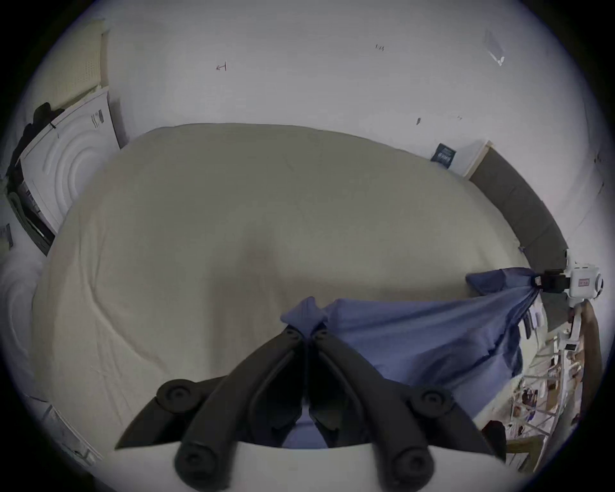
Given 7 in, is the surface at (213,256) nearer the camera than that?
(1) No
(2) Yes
(1)
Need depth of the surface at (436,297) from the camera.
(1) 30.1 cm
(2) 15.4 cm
(1)
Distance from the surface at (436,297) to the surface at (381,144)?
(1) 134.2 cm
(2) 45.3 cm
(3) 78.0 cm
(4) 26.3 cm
(3)
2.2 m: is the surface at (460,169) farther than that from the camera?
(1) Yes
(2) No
(2)
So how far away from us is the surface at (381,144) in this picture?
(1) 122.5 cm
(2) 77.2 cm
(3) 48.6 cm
(2)
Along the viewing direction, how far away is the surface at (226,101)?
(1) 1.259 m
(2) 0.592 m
(2)
